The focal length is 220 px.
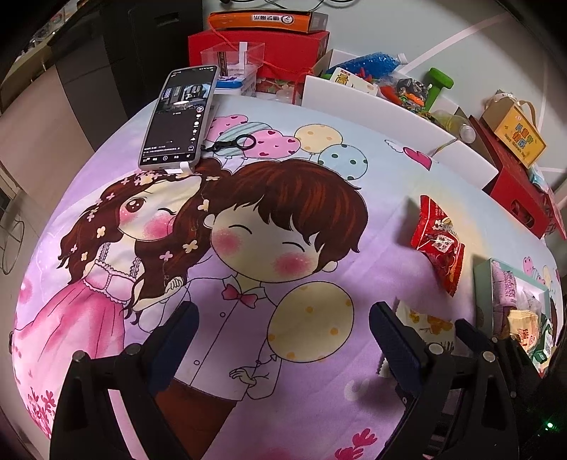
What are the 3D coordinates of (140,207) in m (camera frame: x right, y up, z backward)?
(-0.135, 0.034, -0.174)

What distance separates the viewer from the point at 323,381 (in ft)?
0.440

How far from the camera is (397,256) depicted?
183mm

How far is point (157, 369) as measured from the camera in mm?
61

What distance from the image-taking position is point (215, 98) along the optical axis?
28.2 cm

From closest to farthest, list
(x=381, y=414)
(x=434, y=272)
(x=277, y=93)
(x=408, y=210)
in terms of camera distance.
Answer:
(x=381, y=414)
(x=434, y=272)
(x=408, y=210)
(x=277, y=93)

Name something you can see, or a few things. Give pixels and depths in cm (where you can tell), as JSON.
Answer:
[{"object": "green dumbbell", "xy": [439, 85]}, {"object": "phone", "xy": [177, 120], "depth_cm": 20.1}, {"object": "cream packet", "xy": [425, 324], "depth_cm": 15.0}, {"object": "yellow carton", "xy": [517, 134]}]

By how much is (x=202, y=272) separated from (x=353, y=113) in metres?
0.323

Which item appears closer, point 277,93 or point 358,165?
point 358,165

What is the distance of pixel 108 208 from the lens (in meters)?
0.173

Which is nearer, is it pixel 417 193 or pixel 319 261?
pixel 319 261

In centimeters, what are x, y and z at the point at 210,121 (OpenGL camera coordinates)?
(-9.5, 16.3, -24.5)

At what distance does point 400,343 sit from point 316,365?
0.274ft

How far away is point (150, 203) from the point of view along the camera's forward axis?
6.96 inches

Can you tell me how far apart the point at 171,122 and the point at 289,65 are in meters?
0.299

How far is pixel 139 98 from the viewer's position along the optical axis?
0.311m

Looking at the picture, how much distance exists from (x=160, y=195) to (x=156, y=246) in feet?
0.177

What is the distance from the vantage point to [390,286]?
0.557 ft
